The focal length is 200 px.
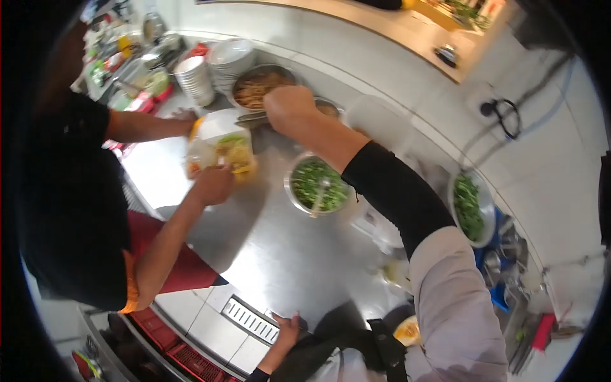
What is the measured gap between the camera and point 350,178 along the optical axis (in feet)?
0.870

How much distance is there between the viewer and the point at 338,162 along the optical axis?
25.1 cm

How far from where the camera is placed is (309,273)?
0.498m

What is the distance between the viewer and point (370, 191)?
0.864 ft

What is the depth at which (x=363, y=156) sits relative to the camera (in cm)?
25.7

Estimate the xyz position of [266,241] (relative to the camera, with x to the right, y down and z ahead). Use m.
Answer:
(-0.134, 0.111, 0.509)

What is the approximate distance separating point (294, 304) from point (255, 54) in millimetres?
773

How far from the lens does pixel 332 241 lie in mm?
534

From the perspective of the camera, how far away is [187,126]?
51.8 centimetres

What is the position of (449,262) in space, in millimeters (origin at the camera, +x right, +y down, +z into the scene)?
(147, 68, 170)

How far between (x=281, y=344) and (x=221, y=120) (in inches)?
26.26

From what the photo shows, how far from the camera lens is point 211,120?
537 millimetres

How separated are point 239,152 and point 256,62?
1.095 ft

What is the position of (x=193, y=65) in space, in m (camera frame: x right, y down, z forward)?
(-0.385, -0.426, 0.412)

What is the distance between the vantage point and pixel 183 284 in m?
0.562

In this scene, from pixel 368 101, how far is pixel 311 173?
0.261m
